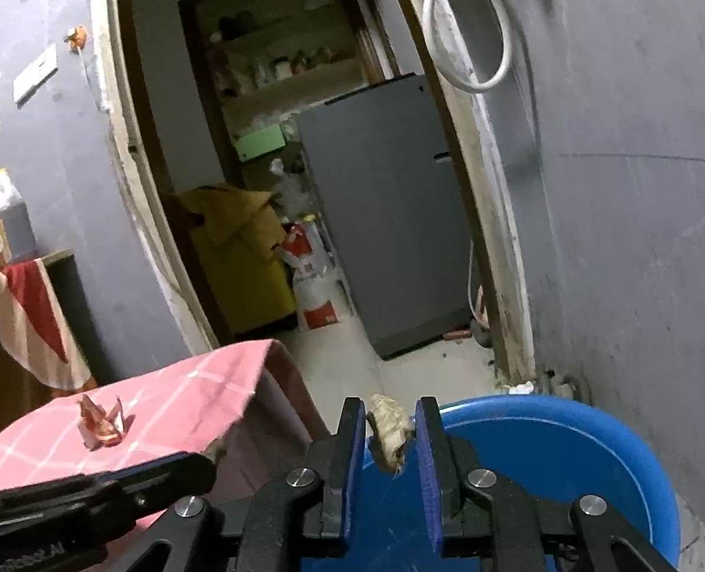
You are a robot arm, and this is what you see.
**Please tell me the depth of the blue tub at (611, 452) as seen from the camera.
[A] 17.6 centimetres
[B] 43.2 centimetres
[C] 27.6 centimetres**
A

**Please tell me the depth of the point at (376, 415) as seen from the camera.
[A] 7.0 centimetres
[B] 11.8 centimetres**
B

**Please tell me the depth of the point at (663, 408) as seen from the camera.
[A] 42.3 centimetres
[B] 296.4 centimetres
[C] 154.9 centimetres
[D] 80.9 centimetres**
A

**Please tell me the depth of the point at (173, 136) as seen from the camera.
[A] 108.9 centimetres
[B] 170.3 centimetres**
B

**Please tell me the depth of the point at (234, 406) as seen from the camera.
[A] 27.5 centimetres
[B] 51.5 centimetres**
A

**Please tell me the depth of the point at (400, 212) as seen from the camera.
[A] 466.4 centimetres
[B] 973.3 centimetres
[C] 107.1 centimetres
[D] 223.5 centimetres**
C

